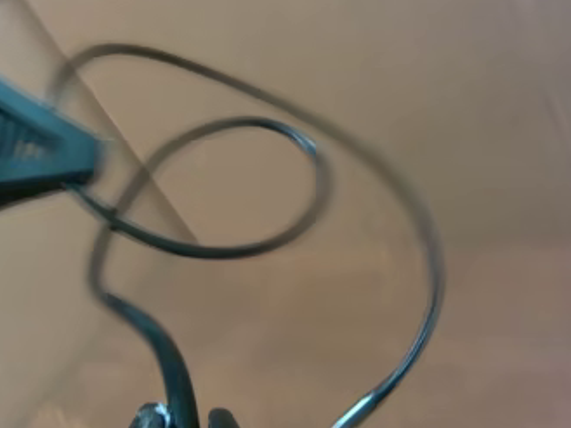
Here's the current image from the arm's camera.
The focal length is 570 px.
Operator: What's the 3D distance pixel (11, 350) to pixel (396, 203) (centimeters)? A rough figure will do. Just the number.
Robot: 66
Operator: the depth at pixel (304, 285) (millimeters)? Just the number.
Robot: 743
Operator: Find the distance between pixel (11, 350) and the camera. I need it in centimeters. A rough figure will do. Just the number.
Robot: 88
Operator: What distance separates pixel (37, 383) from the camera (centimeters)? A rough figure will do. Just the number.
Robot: 91
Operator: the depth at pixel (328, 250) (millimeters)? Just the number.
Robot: 778
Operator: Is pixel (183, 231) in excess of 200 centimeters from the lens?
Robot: No.
